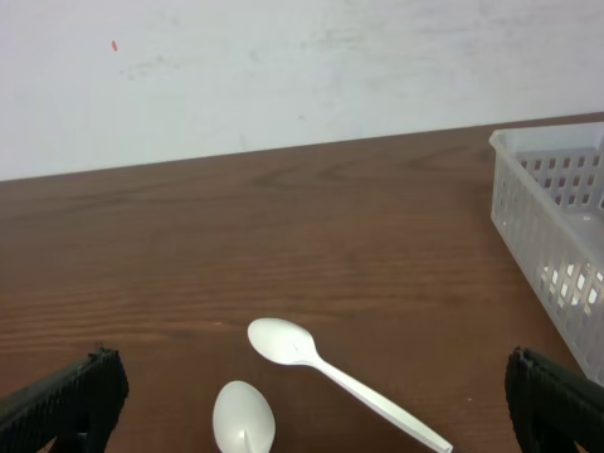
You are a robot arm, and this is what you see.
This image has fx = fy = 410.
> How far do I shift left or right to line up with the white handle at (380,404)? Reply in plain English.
Probably 0.045 m to the right.
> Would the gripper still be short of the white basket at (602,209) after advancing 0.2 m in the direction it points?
Yes
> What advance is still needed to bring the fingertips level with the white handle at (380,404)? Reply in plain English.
Around 0.112 m to go.
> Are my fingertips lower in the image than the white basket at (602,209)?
Yes.
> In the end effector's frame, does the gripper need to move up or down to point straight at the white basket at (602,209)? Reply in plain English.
Move the gripper down.
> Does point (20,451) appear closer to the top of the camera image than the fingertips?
No.
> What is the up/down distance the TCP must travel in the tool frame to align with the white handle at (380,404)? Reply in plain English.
That's 0.143 m down, gripper frame.
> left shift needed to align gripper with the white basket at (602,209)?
No
